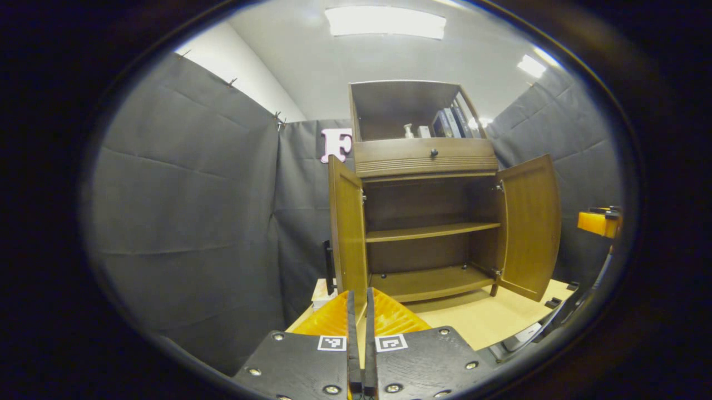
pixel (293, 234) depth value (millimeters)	1210
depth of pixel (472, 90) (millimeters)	1478
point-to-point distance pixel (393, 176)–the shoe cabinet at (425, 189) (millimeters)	388
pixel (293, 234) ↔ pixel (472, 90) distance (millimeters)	2790
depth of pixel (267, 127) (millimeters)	1234
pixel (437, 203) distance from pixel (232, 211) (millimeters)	1161
